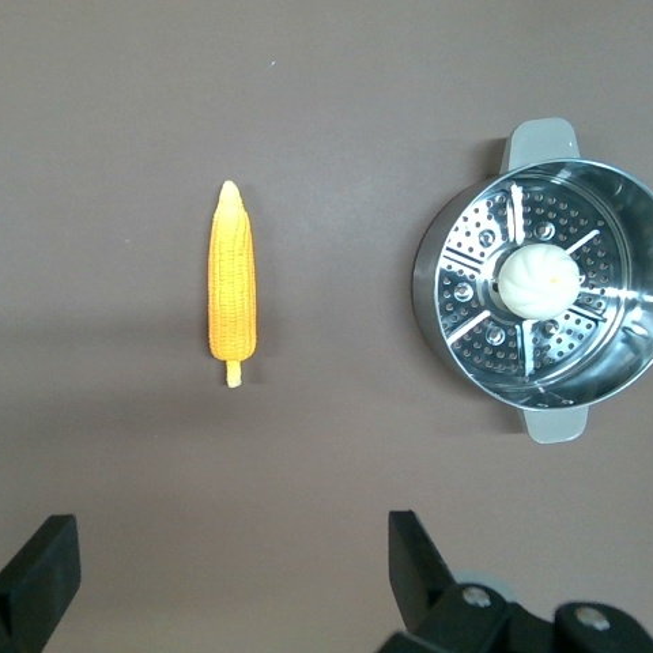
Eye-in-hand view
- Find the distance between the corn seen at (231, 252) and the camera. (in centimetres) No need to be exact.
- 52 centimetres
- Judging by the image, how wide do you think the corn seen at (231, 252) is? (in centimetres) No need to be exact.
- 5 centimetres
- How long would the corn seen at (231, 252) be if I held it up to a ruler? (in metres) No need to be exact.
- 0.21 metres
